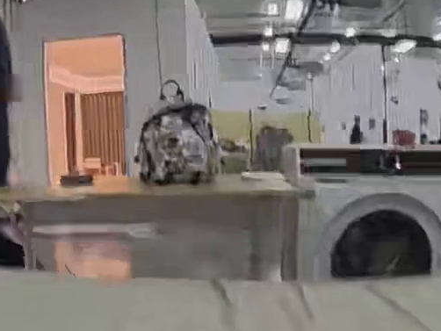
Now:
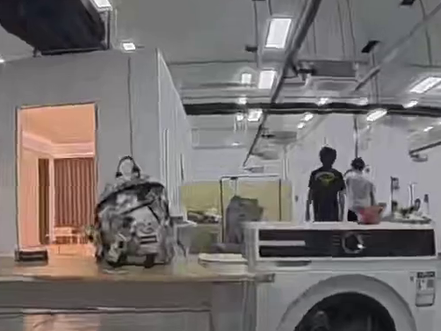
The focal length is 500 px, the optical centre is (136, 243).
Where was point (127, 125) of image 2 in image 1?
[155, 57]
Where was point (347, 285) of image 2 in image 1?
[384, 203]
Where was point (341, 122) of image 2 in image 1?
[369, 53]
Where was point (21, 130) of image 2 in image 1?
[48, 65]
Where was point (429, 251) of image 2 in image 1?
out of view
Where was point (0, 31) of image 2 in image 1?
out of view
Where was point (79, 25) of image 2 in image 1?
out of view
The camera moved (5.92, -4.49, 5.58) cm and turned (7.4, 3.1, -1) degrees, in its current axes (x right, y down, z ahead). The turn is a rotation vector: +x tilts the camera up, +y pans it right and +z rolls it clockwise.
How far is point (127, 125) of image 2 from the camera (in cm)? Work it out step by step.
Match in image 1: (155, 57)
Lens distortion: too large to triangulate
Depth ≈ 651.1 cm
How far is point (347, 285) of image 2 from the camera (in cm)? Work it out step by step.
Match in image 1: (384, 203)
Lens distortion: too large to triangulate
Depth ≈ 142.6 cm
